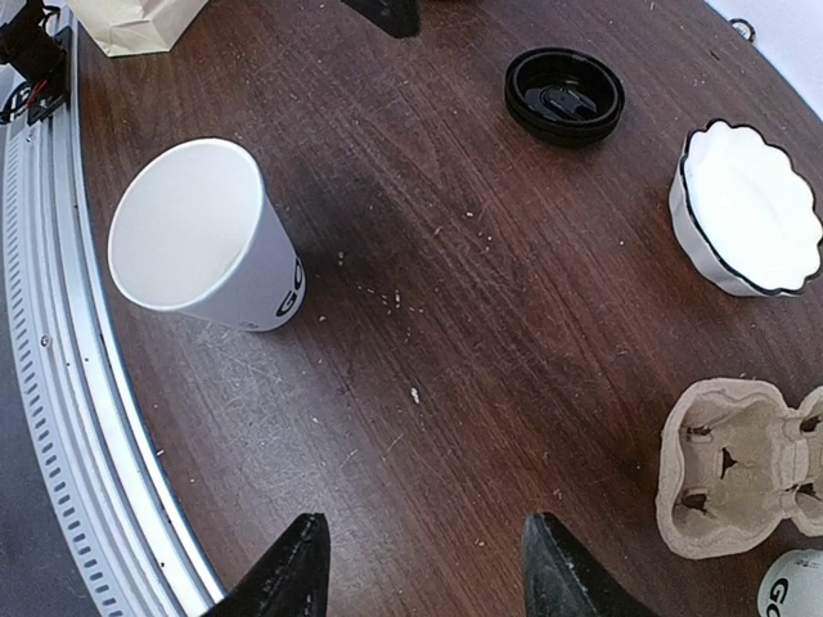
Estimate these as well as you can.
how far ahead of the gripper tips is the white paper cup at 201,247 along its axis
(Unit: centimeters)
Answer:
Something like 11.1 centimetres.
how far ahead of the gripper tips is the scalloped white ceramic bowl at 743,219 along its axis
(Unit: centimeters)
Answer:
Something like 21.3 centimetres.
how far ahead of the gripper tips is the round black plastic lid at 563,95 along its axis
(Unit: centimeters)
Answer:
Something like 27.0 centimetres.
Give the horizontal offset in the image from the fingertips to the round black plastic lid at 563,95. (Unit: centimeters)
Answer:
10.8 centimetres to the right, more or less.
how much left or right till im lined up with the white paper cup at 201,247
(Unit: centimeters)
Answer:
That's 9.9 centimetres to the left.
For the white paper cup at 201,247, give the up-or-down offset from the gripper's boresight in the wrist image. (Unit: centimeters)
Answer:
3.9 centimetres up.
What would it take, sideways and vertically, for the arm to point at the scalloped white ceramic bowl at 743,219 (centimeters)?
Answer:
Shift 25.1 centimetres to the right and 4.0 centimetres up.
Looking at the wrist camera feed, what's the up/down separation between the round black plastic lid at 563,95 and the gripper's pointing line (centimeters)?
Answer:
Around 11.5 centimetres up, I think.
